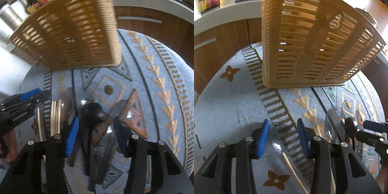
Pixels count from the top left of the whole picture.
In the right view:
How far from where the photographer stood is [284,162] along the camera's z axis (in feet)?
0.290

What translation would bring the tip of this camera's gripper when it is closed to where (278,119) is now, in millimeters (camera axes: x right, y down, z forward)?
(-4, -11, -22)

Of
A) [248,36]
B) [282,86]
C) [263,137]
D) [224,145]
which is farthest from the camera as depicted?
[248,36]

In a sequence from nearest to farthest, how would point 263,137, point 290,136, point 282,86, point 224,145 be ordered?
point 224,145 < point 263,137 < point 290,136 < point 282,86

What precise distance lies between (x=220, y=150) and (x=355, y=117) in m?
0.190

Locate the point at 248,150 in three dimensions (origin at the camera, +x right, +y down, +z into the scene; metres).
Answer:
(-0.034, 0.043, 0.059)

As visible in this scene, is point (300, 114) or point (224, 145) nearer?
point (224, 145)

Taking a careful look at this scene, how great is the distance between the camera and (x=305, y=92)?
12.9 centimetres

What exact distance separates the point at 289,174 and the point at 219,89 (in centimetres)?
15.1

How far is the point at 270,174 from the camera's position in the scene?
79 millimetres

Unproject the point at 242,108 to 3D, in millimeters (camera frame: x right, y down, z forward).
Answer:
(-60, 14, 103)

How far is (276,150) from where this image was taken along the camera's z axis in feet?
0.305

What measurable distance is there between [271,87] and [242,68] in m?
0.059

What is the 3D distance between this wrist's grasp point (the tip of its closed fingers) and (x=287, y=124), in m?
0.024

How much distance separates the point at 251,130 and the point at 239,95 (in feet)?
0.158

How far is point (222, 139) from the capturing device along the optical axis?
0.083 m

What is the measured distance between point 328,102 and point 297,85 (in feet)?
0.176

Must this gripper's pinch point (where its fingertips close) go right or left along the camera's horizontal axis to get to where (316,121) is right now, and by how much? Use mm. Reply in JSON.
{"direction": "right", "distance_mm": 45}

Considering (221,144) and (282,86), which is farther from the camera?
(282,86)

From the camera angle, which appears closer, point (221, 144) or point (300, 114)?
point (221, 144)

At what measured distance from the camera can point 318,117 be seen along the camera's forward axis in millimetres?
118

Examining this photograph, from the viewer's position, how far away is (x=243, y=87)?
0.113m

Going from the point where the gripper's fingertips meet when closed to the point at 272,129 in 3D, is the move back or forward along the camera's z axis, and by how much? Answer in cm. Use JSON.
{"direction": "back", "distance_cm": 2.8}

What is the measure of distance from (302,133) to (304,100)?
48mm

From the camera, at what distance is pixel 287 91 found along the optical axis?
0.406 ft

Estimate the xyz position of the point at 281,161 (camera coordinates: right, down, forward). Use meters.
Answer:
(-0.010, 0.076, 0.088)

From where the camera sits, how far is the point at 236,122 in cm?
9.5
